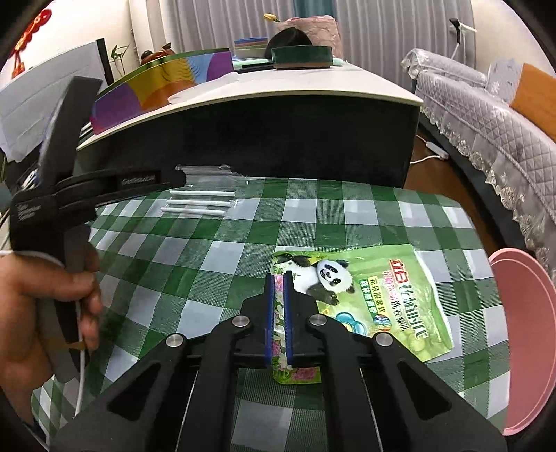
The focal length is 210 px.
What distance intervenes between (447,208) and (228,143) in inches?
9.85

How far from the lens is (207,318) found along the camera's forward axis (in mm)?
134

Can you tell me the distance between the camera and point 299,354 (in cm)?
6.6

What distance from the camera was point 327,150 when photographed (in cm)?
19.9

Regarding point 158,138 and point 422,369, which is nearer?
point 422,369

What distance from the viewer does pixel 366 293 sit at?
0.132 m

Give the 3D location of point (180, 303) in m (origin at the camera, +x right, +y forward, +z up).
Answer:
(-0.074, 0.143, -0.057)

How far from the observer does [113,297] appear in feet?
0.485

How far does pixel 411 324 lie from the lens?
0.357 ft

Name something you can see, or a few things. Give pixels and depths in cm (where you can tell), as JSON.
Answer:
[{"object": "grey quilted sofa", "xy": [487, 115]}, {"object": "green roll", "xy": [302, 57], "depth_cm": 35.2}, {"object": "pink basin", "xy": [521, 330]}]

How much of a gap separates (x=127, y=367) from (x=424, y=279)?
234mm

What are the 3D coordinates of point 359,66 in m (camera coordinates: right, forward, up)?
(0.720, 1.384, 1.437)

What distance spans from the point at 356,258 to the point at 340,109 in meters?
0.130

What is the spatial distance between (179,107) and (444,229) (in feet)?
0.993

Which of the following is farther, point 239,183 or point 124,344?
point 239,183

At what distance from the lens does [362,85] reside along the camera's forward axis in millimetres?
181

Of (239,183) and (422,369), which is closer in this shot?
(422,369)

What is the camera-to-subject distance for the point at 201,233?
193 millimetres
